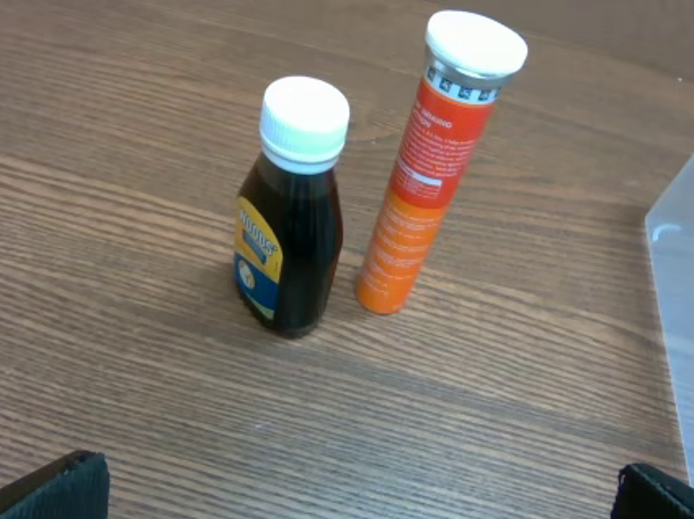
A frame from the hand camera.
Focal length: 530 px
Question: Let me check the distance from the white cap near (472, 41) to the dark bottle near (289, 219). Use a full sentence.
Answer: The actual distance between the white cap near (472, 41) and the dark bottle near (289, 219) is close to 8.7 cm.

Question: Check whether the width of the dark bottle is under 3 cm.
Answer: no

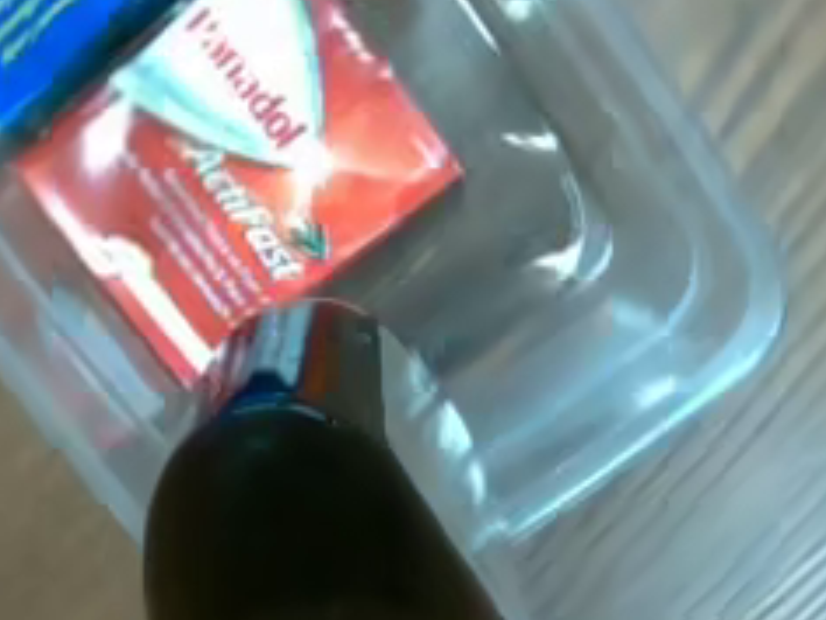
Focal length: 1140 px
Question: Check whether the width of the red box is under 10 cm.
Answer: yes

